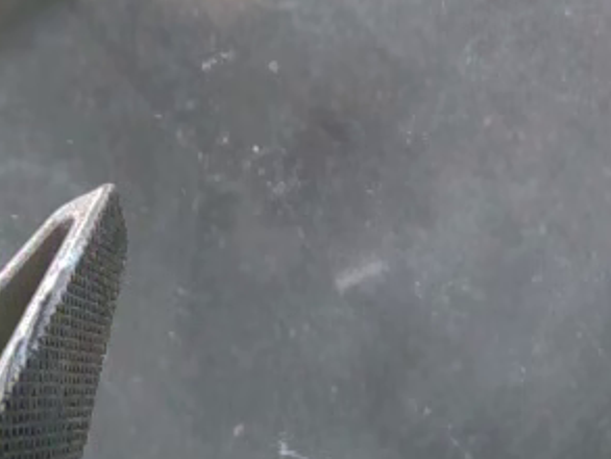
Depth reading at the spot at x=568, y=209, in millimeters?
Answer: ~275 millimeters
what is distance of the spot at x=255, y=326 to the camera
I need it in millimeters.
Answer: ~256 millimeters
I'd like to know which is nearer the camera: the spot at x=580, y=17 or the spot at x=197, y=361.
Answer: The spot at x=197, y=361
What's the camera depth reading for the spot at x=336, y=353, in millimeters?
Answer: ~257 millimeters
Give me the depth of the spot at x=217, y=40. I need it in millimeters.
Answer: ~277 millimeters
